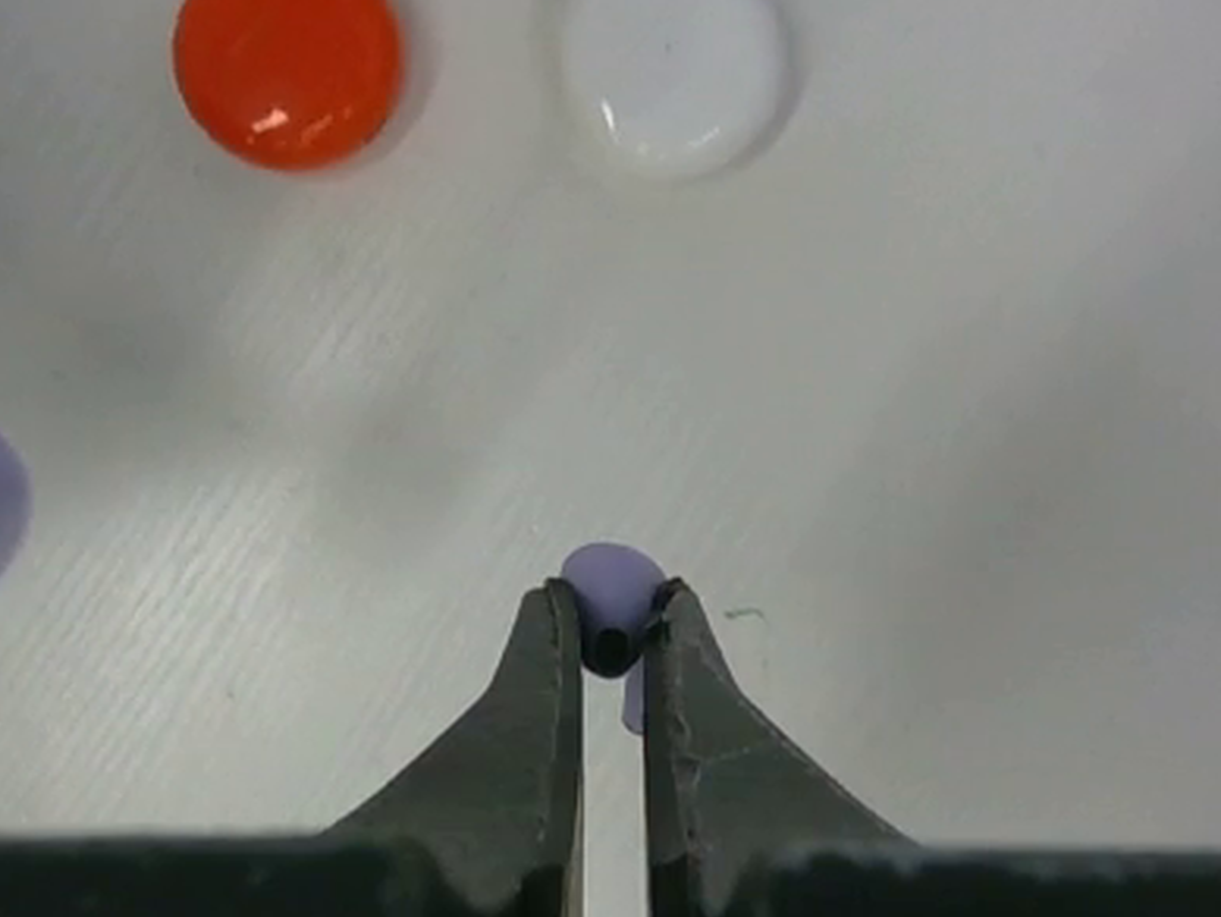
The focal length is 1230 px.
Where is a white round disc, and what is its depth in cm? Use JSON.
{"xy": [676, 64], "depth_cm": 25.3}
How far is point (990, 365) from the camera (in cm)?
27.4
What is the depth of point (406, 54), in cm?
27.3
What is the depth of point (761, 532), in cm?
27.7
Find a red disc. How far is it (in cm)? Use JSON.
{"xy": [284, 48], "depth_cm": 25.4}
